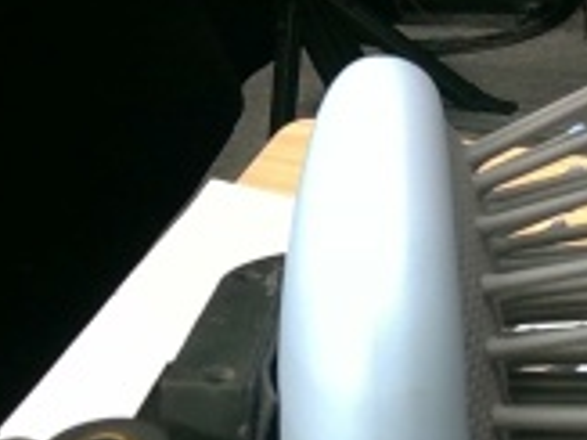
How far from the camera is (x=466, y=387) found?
0.232 ft

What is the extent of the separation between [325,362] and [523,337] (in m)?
0.026

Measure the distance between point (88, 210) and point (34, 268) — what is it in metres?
0.124

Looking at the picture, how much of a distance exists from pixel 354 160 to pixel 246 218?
50.9 centimetres

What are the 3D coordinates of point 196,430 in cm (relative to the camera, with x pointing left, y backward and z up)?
(0.9, -7.6, -2.0)

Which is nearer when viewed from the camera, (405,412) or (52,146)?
(405,412)

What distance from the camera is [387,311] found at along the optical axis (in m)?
0.069

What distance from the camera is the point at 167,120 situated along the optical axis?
1382mm

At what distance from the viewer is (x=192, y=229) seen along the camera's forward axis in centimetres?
61.2

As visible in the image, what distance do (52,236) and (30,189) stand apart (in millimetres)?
82

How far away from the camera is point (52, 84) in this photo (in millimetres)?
1197

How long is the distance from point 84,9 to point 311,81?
2.856 feet

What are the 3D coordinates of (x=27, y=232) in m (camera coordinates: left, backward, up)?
(0.383, -1.198, -0.021)

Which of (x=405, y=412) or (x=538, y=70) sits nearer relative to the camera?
(x=405, y=412)

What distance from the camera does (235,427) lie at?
0.247 feet

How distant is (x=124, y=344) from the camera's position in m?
0.554

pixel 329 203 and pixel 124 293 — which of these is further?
pixel 124 293

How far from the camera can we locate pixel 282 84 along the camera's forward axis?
1536mm

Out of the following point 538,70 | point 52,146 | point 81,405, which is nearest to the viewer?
point 81,405

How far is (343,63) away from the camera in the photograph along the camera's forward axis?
1.687 metres

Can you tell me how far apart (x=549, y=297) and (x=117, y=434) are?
0.163ft

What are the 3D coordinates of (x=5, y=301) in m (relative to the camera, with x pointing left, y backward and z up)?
(0.412, -1.187, -0.119)

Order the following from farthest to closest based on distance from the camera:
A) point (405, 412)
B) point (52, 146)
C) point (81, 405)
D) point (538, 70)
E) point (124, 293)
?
1. point (538, 70)
2. point (52, 146)
3. point (124, 293)
4. point (81, 405)
5. point (405, 412)
